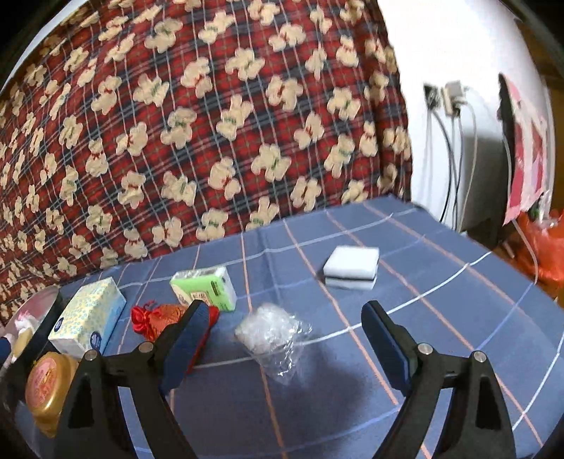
- Compute the depth of pixel (244, 248) in camera coordinates. (in inches)
- 14.7 inches
- How far from the blue table at (440, 318) is the bear-print blanket at (212, 106) in inches?
- 18.1 inches
- Tell me the distance between the bag at (269, 333) and pixel (333, 127). (in inches)
- 15.5 inches
- Between the sponge at (351, 266) and the bag at (269, 333), what's closest to the camera?
- the bag
- Give the 3D distance separating pixel (190, 237) and the sponge at (351, 266). (in inches)
- 13.2 inches
- What's the z-distance of the blue table at (440, 318) from the camera in inches?
- 6.5 inches
- How far is the bear-print blanket at (212, 106) from me, looking through this camera in inches?
- 12.6 inches
- Which of pixel (428, 192) and pixel (401, 153) is the camera farther from?
- pixel (428, 192)
